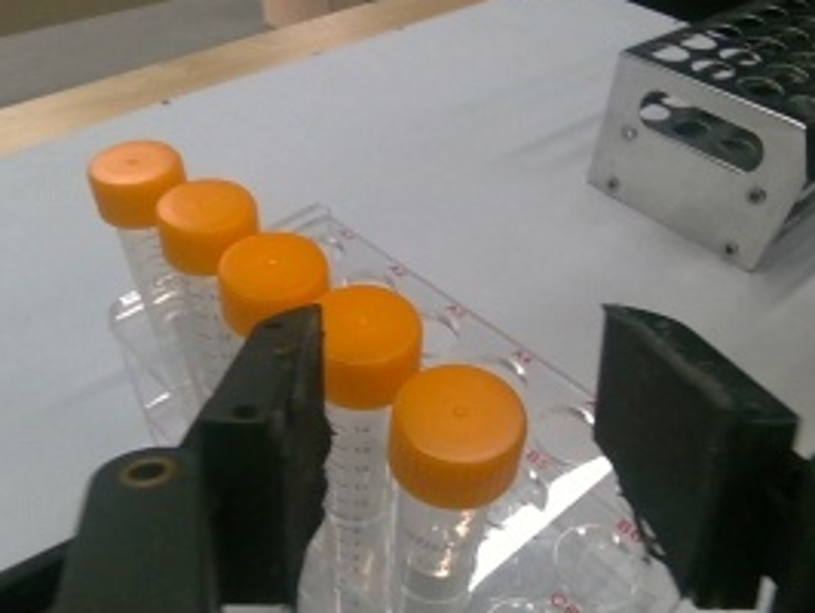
Q: If a tool sweeps the orange-capped tube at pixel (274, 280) leftward in the camera image, does the orange-capped tube get closer to the orange cap at pixel (454, 412)?
A: no
Q: A curtain drawn sideways across the camera's view hides the orange cap at pixel (454, 412) sooner than the orange-capped tube. Was it drawn from the right or left?
A: right
Q: Which thirds line would the perforated metal rack at pixel (718, 157) have to cross the centre of the frame to reach: left or right?
A: left
